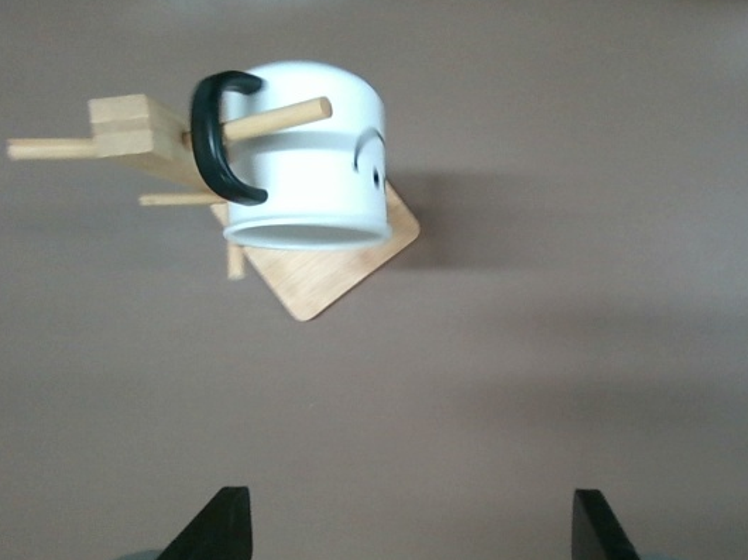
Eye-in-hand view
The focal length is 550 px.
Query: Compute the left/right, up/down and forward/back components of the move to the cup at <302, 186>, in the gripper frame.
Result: left 6.2 cm / up 11.5 cm / forward 12.2 cm
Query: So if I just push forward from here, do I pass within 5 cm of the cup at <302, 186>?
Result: no
